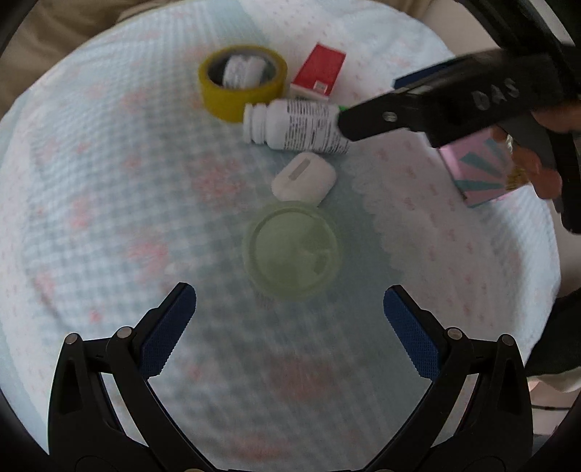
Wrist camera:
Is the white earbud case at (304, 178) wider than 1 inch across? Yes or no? Yes
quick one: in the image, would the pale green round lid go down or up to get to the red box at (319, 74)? Up
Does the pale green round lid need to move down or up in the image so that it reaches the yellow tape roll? Up
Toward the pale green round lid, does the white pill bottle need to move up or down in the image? Down
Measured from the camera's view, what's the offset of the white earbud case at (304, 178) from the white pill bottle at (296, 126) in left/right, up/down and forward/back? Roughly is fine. Right 0 inches, then down 2 inches, then forward 0 inches
